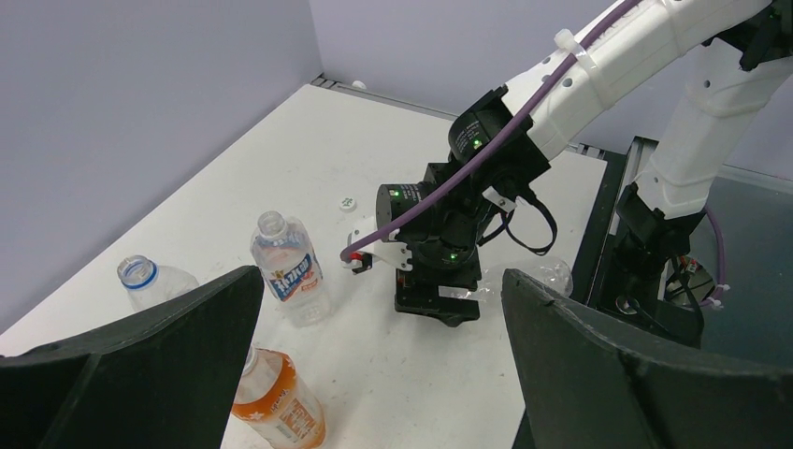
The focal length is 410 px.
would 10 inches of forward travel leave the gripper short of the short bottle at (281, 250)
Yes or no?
No.
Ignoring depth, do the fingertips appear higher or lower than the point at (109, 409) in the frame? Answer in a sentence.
The fingertips are higher in the frame.
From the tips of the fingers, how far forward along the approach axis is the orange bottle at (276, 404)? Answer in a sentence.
Only counting the approach direction, the orange bottle at (276, 404) is forward of the fingertip plane by 0.8 inches.
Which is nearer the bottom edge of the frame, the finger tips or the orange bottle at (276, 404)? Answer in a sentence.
The orange bottle at (276, 404) is nearer the bottom of the frame than the finger tips.
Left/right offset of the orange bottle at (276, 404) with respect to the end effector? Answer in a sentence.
The left/right displacement of the orange bottle at (276, 404) relative to the tool tip is 3.8 inches to the left.
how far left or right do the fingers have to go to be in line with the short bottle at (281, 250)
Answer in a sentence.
The TCP must translate sideways to align with the short bottle at (281, 250), by 4.7 inches to the left.
